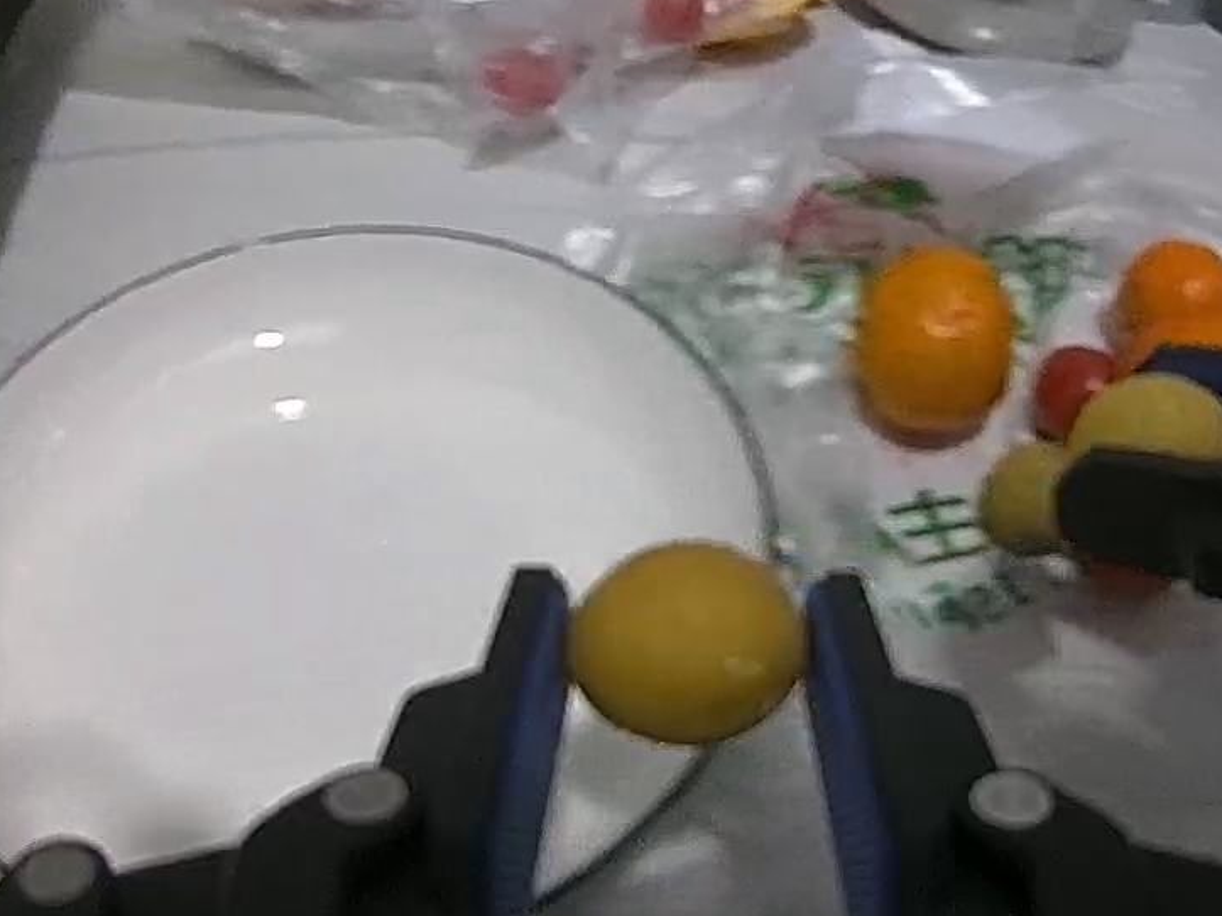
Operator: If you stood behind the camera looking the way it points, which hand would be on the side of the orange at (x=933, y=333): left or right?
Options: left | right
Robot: right
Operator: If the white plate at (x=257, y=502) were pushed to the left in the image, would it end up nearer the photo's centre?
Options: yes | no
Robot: no
